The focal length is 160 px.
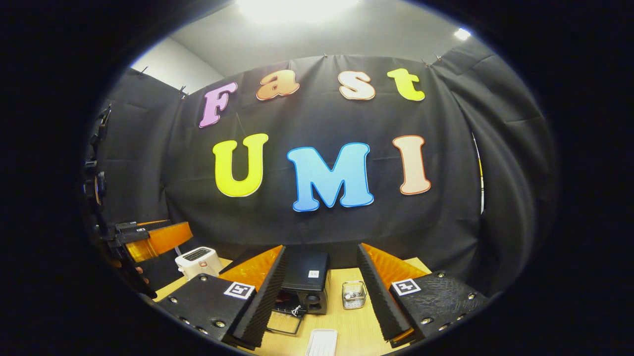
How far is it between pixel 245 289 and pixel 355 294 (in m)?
0.518

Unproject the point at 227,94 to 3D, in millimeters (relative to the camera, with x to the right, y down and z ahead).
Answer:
(-552, -597, 711)

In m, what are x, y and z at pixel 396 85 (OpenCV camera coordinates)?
(0.430, -0.602, 0.647)

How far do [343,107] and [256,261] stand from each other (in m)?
0.746

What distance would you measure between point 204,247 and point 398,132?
110.3cm

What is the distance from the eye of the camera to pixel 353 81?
673 mm

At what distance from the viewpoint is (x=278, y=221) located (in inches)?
25.93

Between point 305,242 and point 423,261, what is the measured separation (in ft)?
1.990

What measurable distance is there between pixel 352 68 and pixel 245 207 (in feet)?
3.354

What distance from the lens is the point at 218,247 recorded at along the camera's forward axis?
0.666 metres

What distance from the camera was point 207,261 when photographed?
47.1cm

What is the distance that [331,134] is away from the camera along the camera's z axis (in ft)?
2.166

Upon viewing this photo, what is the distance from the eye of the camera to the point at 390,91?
0.649 metres

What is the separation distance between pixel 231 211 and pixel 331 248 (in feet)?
1.648

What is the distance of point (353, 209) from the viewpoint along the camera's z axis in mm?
634

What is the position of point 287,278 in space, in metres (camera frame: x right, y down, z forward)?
(-0.088, 0.312, 0.370)

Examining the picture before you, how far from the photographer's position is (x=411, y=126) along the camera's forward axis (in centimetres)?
62.8

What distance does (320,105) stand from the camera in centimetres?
67.2
